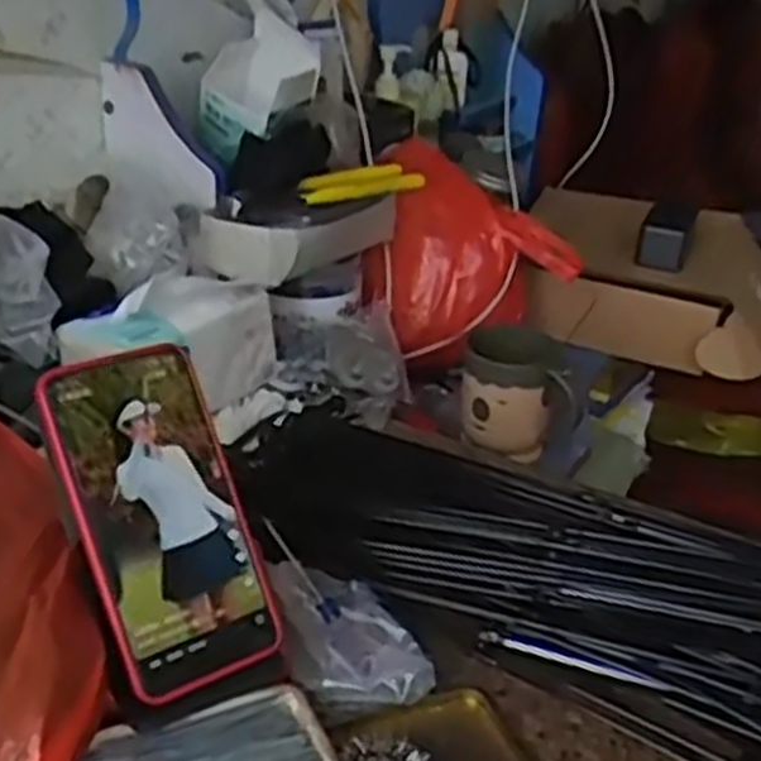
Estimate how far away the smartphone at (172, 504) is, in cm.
47.9
